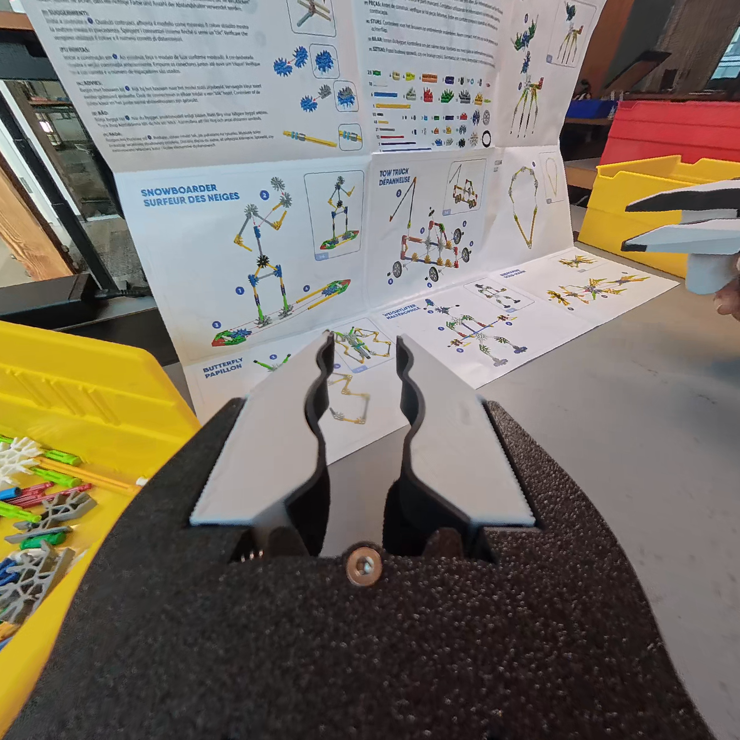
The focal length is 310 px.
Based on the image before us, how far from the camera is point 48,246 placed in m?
1.747

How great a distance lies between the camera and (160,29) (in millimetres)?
179

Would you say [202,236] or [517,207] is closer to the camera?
[202,236]

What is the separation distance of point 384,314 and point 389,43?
0.215 meters

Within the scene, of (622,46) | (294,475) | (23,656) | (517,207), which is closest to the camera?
(294,475)

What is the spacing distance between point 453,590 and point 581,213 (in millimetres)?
776

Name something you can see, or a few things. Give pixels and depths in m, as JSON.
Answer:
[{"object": "yellow bin", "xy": [80, 400], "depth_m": 0.161}, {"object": "instruction sheet", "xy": [256, 224], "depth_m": 0.246}]

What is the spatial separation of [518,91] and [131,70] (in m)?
0.385

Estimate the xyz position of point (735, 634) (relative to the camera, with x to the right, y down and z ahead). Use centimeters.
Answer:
(16.6, 12.1, 14.1)

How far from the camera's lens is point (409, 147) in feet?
0.920

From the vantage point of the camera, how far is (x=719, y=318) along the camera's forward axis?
0.337 meters

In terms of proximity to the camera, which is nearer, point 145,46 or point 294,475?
point 294,475

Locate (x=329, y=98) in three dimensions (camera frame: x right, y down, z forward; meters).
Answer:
(-0.030, -0.202, 0.230)

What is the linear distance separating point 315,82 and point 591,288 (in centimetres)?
37.3

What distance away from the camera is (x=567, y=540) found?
0.060 m

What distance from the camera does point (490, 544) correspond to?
6.0cm

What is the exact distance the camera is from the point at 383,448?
216 millimetres

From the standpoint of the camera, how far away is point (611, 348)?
30.0cm
